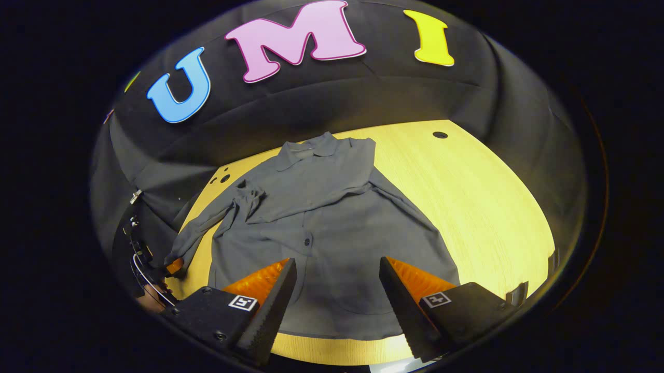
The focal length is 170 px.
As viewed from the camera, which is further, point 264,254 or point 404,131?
point 404,131

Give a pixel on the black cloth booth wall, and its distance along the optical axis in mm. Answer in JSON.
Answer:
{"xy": [332, 114], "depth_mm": 523}

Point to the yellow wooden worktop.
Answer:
[477,191]

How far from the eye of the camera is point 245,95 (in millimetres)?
386

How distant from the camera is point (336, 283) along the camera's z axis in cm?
22.0

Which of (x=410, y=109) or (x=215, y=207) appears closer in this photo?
(x=215, y=207)

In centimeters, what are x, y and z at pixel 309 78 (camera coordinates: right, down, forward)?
(-6.8, -37.1, 37.7)

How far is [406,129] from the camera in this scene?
1.768 feet

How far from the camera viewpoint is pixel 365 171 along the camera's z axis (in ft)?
1.219

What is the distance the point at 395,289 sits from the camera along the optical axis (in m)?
0.093

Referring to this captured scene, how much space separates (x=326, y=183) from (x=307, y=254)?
207 mm

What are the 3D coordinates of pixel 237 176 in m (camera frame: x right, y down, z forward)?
(-0.386, -0.065, 0.588)

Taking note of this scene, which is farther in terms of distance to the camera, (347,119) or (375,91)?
(347,119)

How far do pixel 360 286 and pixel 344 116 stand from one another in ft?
1.854

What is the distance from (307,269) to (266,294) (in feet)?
0.605

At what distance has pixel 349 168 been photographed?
418 millimetres

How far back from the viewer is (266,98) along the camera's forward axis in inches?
16.50

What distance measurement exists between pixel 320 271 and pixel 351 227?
107 mm

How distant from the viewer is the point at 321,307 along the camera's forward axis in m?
0.191
